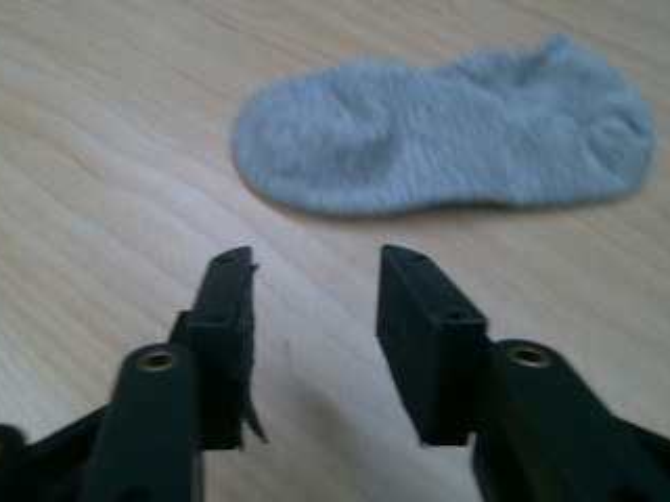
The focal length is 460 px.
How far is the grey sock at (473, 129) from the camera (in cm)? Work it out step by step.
Physical span ≈ 17.7 cm
Edge pixels: (236, 158), (647, 109)
Apparent span = √((647 - 236)² + (158 - 109)²) = 414 px
Depth = focal length · physical span / apparent span = 460 · 17.7 / 414 = 19.7 cm
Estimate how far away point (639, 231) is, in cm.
16.6
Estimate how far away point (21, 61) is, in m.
0.204
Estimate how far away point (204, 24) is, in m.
0.225
